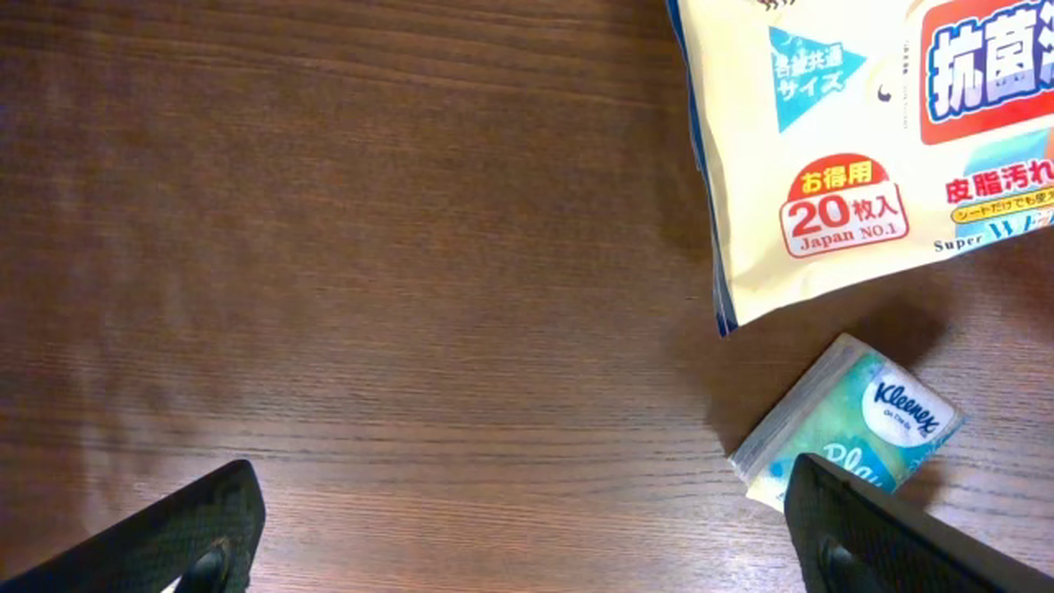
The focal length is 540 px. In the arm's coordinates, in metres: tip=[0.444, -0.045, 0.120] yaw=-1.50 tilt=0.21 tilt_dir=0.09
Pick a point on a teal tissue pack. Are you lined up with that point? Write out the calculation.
Teal tissue pack: pixel (858, 414)
Where the gripper would land: (528, 305)
Offset right in the image: about 0.126 m
Offset up in the image: about -0.034 m
Image right, in the arm's axes = (cos(yaw), sin(yaw)) = (cos(-1.50), sin(-1.50)) = (0.071, -0.997)
Image up, in the arm's axes = (-sin(yaw), cos(yaw)) = (0.997, 0.071)
Move = offset right * image right + offset up * image up = 0.126 * (0.071, -0.997) + (-0.034) * (0.997, 0.071) = (-0.025, -0.128) m
New position = tip + move = (0.444, -0.045) + (-0.025, -0.128) = (0.419, -0.173) m
Length of the move = sqrt((-0.025)^2 + (-0.128)^2) = 0.130 m
Lined up (within 0.02 m)? 0.130 >= 0.02, so no
